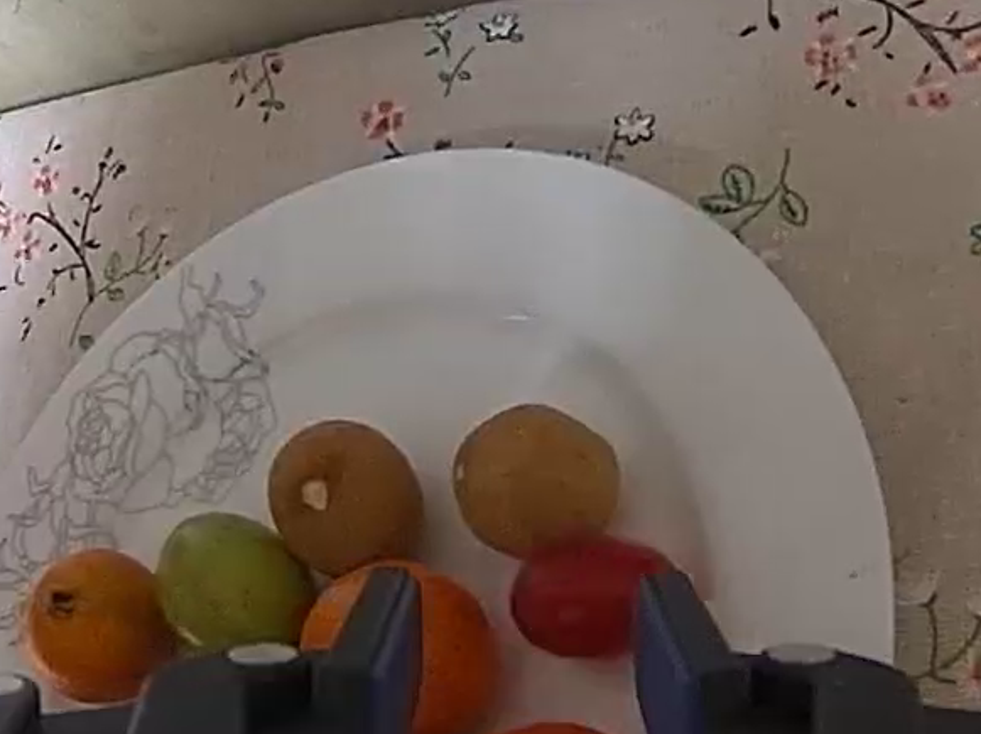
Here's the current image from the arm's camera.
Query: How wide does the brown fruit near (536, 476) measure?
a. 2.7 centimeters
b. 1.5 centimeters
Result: a. 2.7 centimeters
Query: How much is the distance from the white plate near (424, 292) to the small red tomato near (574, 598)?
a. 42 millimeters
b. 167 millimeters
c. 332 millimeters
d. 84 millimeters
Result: d. 84 millimeters
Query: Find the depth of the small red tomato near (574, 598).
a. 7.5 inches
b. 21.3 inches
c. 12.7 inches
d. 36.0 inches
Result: a. 7.5 inches
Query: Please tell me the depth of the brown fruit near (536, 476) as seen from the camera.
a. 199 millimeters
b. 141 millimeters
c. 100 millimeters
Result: a. 199 millimeters
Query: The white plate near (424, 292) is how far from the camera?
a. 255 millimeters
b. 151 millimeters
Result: a. 255 millimeters
